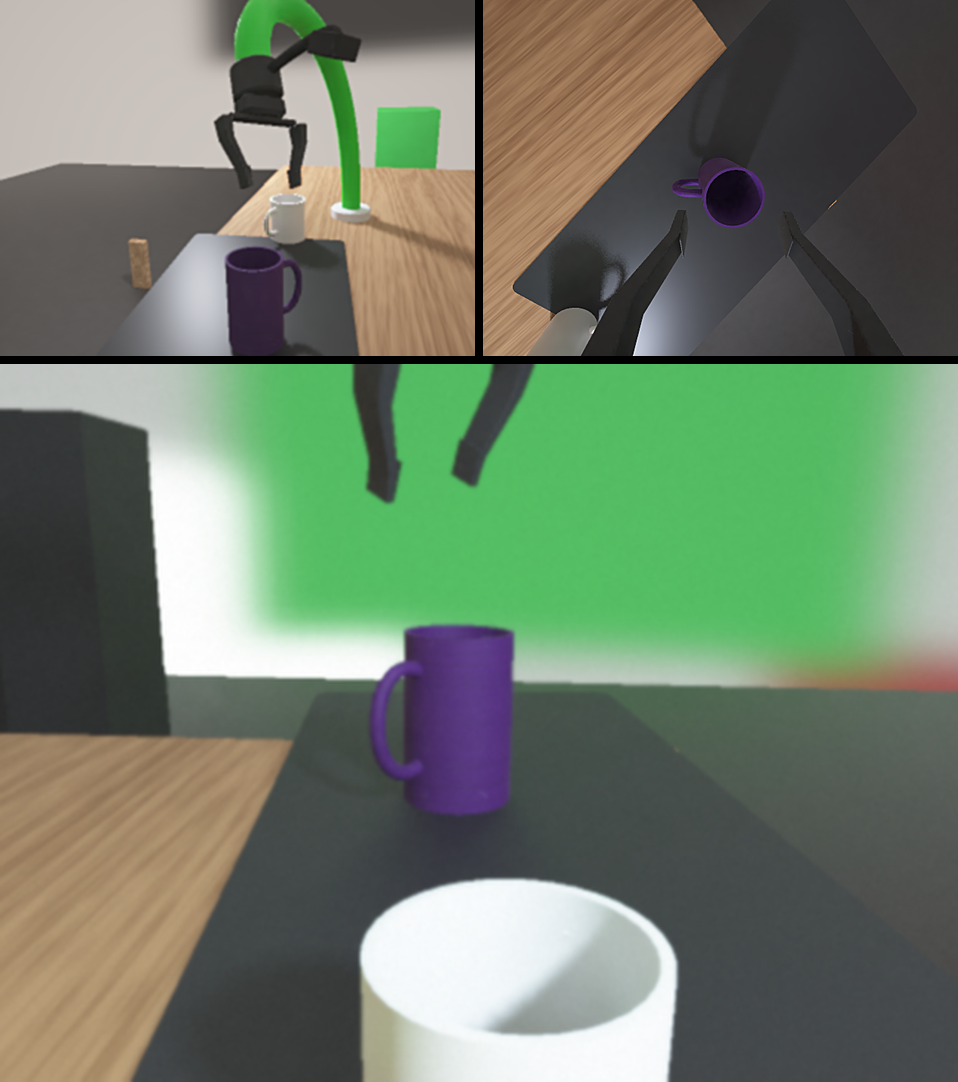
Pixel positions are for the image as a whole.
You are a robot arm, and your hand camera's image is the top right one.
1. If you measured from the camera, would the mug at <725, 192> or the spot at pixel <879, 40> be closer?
the mug at <725, 192>
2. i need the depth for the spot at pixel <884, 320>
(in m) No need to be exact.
1.59 meters
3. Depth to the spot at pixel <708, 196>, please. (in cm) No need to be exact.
35 centimeters
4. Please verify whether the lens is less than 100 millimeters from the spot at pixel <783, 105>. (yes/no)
no
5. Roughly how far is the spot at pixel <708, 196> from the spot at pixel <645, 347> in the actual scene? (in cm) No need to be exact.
30 centimeters
